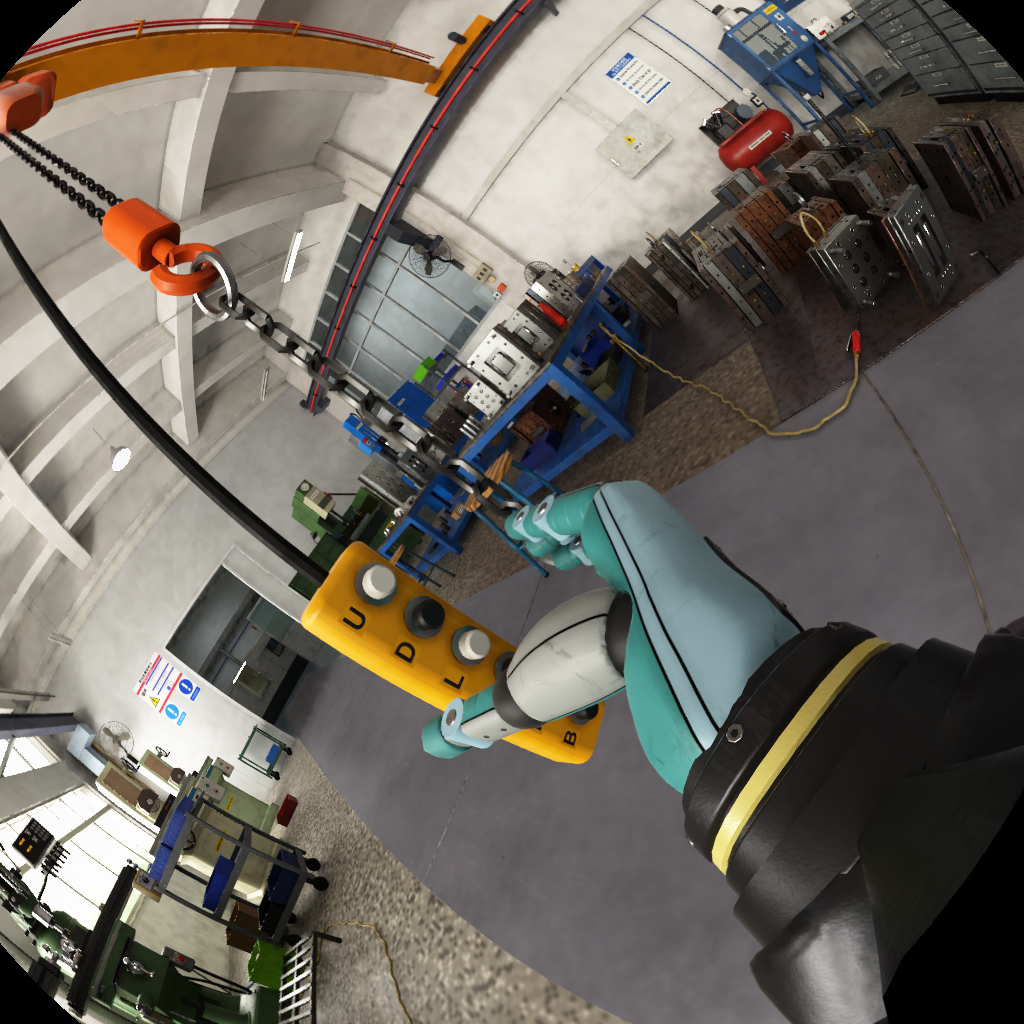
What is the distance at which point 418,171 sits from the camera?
361.1 cm

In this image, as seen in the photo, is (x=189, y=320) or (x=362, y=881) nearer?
(x=362, y=881)

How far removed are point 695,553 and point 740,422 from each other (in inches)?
54.43

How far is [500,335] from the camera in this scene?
1.793m

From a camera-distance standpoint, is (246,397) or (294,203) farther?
(246,397)

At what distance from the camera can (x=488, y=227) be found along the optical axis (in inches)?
172.80

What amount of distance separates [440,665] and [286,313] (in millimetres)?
8453

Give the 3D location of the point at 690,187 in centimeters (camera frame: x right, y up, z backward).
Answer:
(203.9, 370.7, -323.7)

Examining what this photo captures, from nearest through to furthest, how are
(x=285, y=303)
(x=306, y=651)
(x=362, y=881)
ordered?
(x=362, y=881), (x=285, y=303), (x=306, y=651)

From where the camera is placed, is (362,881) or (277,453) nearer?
(362,881)

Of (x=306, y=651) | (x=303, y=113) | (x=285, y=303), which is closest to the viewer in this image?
(x=303, y=113)

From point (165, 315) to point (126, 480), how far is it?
3.167m

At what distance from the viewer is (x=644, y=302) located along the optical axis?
8.079 ft

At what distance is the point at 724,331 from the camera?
1693 millimetres

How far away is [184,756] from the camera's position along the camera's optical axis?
12.535 ft

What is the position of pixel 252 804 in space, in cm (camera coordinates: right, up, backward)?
(-299.5, -337.6, -310.0)

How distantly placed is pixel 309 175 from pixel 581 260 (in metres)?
4.012

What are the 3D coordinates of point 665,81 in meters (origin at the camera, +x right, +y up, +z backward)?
(1.664, 4.667, -2.322)

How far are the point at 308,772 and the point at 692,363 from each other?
4.698m

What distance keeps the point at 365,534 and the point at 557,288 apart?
414.6 cm

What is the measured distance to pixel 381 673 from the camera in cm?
22.9

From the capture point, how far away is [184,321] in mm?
3530

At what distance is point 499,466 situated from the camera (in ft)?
5.298
